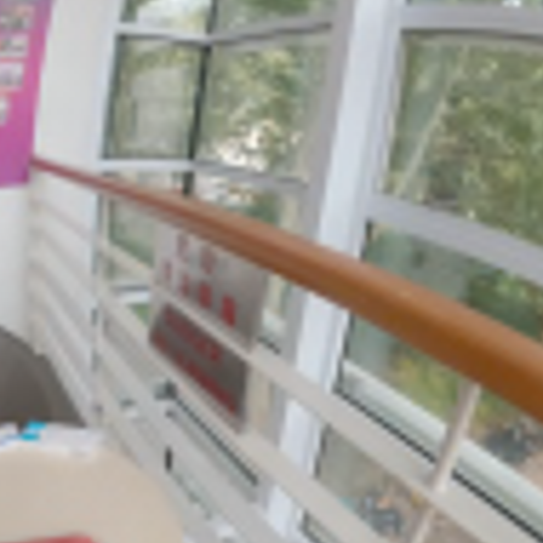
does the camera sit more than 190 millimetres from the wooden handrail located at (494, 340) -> Yes
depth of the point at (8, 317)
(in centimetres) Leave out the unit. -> 250.2
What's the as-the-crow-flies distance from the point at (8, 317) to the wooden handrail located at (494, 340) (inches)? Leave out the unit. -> 104.6
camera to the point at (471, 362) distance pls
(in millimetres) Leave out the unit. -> 434
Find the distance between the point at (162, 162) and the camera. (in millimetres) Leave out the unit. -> 2864
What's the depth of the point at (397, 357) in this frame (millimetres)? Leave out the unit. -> 1966
